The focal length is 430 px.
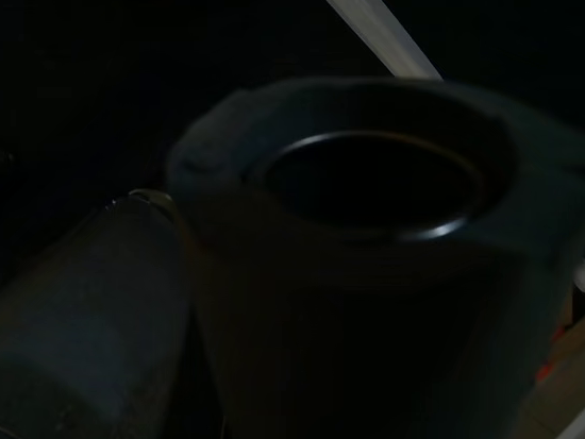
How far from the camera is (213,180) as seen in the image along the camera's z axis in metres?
0.073

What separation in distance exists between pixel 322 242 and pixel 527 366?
0.173ft

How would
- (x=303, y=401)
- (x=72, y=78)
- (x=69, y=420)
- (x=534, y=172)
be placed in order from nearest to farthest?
1. (x=303, y=401)
2. (x=534, y=172)
3. (x=69, y=420)
4. (x=72, y=78)

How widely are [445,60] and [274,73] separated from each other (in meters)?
0.246

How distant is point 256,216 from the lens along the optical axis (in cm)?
6.4

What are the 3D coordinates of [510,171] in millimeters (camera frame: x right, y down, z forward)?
(43, -9, 87)

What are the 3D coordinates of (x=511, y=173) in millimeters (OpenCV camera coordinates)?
(43, -9, 86)

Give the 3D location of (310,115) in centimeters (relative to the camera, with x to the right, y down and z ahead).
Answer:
(0.4, -2.3, 9.6)

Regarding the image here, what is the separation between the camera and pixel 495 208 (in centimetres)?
7.6

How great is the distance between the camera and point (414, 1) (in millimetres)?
602

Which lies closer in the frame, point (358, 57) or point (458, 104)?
point (458, 104)

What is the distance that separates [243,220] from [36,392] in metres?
0.098

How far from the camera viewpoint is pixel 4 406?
10.9 centimetres

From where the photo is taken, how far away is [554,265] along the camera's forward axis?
3.06 inches

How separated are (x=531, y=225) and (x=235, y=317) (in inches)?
2.06

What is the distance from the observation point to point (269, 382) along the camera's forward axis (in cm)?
6.1

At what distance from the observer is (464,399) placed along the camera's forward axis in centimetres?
6.5

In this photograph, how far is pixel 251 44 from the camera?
58.4 cm

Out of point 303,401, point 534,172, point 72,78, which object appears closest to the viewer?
point 303,401

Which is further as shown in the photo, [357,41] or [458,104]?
[357,41]

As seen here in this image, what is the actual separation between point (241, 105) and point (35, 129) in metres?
0.602

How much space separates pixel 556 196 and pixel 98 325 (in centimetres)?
14.3

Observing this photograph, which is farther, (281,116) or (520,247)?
(281,116)
